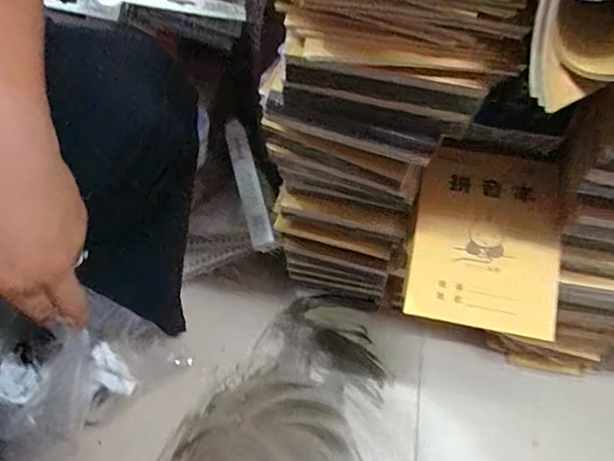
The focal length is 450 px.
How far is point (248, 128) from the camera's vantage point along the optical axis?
21.84 inches

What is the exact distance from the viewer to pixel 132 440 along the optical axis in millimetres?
544

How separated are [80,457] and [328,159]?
45.1 centimetres

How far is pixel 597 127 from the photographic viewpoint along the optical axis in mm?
388

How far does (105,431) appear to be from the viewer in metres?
0.544

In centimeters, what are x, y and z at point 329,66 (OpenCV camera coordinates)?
(1.5, -10.6, 29.5)

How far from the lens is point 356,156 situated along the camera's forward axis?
369 millimetres

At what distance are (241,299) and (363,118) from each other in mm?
382

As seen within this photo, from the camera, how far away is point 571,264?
0.441 metres

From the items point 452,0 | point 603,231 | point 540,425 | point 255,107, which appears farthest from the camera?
point 540,425

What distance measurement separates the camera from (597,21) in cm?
26.3

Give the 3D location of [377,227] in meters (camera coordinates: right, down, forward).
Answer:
(0.073, -0.004, 0.470)

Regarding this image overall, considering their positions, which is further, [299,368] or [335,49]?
[299,368]

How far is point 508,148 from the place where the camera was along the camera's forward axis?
44.3 cm

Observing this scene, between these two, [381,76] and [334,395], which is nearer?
[381,76]

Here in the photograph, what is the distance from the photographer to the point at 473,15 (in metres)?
0.263

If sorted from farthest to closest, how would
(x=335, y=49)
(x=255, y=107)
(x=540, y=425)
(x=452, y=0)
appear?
(x=540, y=425) → (x=255, y=107) → (x=335, y=49) → (x=452, y=0)

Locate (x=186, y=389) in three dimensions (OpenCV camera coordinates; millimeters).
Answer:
(-153, 200, 574)

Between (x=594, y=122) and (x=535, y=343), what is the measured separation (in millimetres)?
314

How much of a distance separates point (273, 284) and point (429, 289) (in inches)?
11.45

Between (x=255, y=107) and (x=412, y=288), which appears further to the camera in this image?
(x=255, y=107)

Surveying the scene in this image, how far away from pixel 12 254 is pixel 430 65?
10.91 inches

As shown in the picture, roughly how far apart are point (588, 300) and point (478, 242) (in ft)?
0.558
